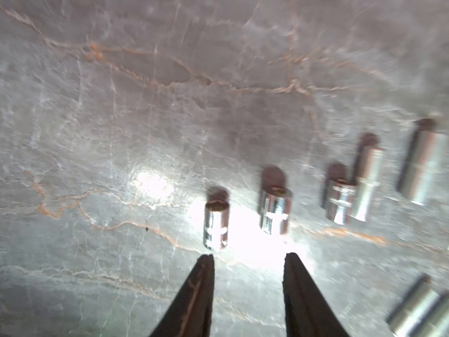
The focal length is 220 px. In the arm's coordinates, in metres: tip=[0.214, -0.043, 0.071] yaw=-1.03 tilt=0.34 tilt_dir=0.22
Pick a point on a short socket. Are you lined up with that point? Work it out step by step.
Short socket: pixel (216, 209)
Spot straight below the gripper: (239, 203)
Error right in the picture: about -0.015 m
Error up in the picture: about 0.002 m
Picture right, in the arm's axes = (cos(yaw), sin(yaw)) = (cos(-1.03), sin(-1.03)) = (0.515, -0.857)
Picture up, in the arm's axes = (-sin(yaw), cos(yaw)) = (0.857, 0.515)
Move = error right * picture right + error up * picture up = -0.015 * (0.515, -0.857) + 0.002 * (0.857, 0.515) = (-0.006, 0.014) m
Goal = tip + move = (0.214, -0.043) + (-0.006, 0.014) = (0.208, -0.029) m
Length of the move = sqrt((-0.006)^2 + 0.014^2) = 0.015 m
Lined up (within 0.02 m)? 0.015 < 0.02, so yes
